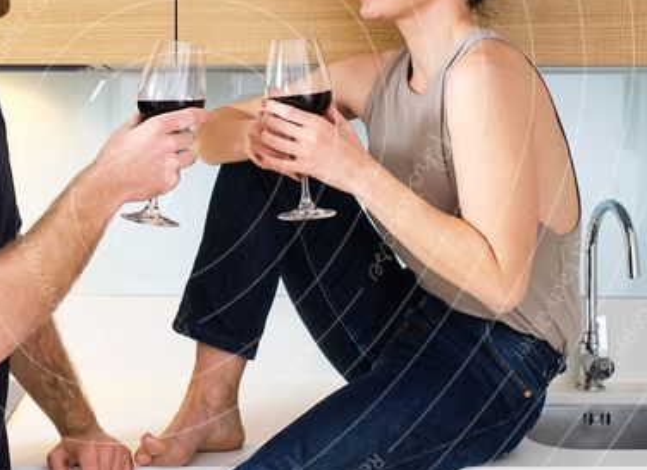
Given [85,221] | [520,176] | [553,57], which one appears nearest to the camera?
[85,221]

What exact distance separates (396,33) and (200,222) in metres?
0.47

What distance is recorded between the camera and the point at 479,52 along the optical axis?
4.96ft

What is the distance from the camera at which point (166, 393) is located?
1.97 m

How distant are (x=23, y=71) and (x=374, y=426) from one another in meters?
0.63

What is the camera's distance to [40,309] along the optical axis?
3.95ft

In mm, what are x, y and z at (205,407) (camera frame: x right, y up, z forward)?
(-141, -205, 1640)

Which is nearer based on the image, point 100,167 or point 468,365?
point 100,167

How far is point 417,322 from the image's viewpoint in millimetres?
1618

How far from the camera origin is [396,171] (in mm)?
1643

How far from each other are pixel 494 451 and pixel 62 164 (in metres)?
0.80

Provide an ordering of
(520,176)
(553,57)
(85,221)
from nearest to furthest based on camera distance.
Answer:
(85,221)
(520,176)
(553,57)

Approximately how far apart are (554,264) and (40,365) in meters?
0.59

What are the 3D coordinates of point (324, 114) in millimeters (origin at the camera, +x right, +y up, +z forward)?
(1, 129, 1474)

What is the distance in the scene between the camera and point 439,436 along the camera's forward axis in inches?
60.1

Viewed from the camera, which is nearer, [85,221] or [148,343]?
[85,221]

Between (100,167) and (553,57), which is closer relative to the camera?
(100,167)

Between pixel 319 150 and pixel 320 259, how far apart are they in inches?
9.2

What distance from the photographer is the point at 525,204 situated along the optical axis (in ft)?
4.81

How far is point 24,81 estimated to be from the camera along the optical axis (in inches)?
78.4

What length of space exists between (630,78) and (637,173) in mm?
139

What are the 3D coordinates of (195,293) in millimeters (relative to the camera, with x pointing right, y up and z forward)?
(-151, -69, 1614)

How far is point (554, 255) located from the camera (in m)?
1.59
